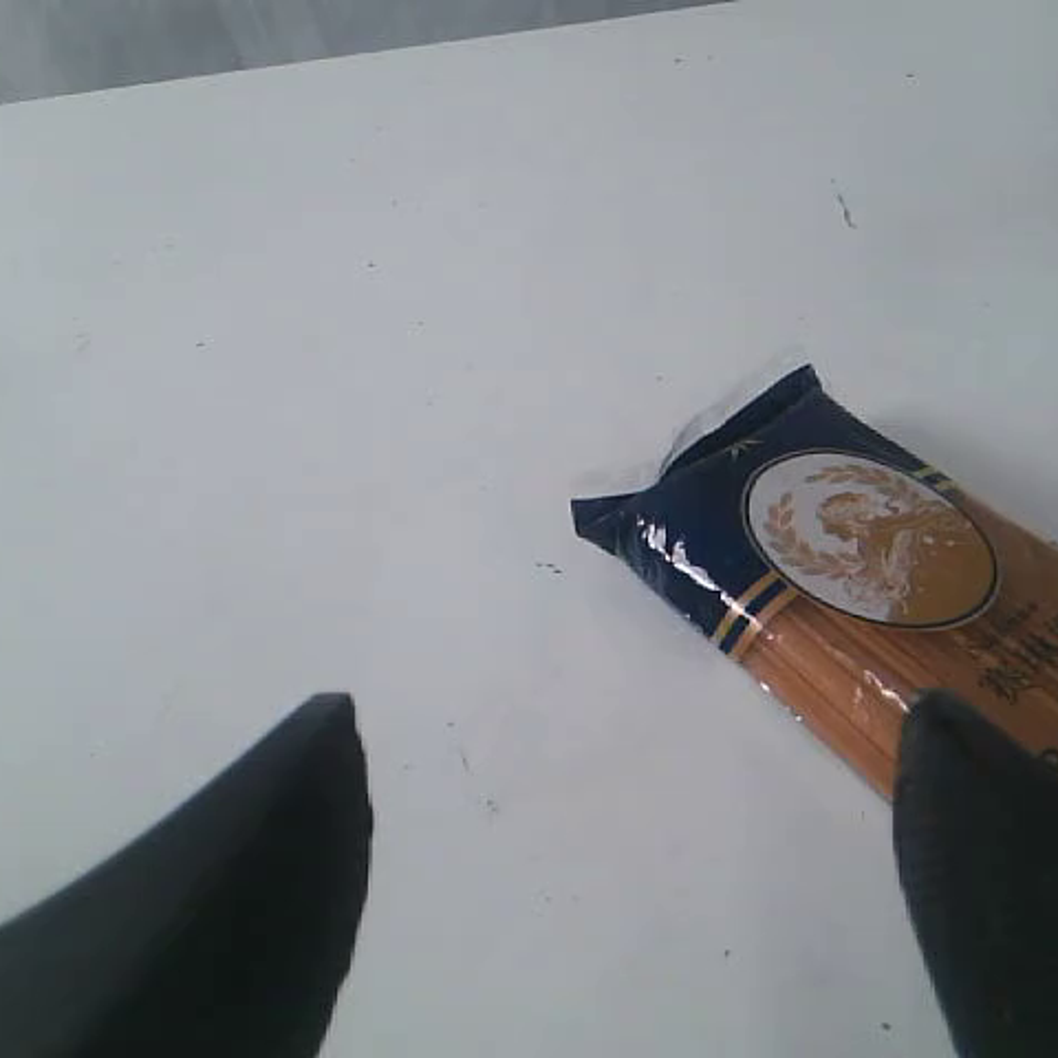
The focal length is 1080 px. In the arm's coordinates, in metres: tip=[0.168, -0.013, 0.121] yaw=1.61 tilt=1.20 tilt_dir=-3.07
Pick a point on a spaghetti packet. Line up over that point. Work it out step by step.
Spaghetti packet: pixel (951, 629)
Going straight down, the gripper lands: below the image
Offset right in the image: about 0.069 m
Offset up in the image: about 0.100 m
Image right, in the arm's axes = (cos(yaw), sin(yaw)) = (cos(1.61), sin(1.61)) = (-0.039, 0.999)
Image up, in the arm's axes = (-sin(yaw), cos(yaw)) = (-0.999, -0.039)
Move = offset right * image right + offset up * image up = 0.069 * (-0.039, 0.999) + 0.100 * (-0.999, -0.039) = (-0.103, 0.065) m
Target = tip + move = (0.168, -0.013) + (-0.103, 0.065) = (0.065, 0.052) m
Distance to move = sqrt((-0.103)^2 + 0.065^2) = 0.122 m
Already lined up (within 0.02 m)? 0.122 >= 0.02, so no
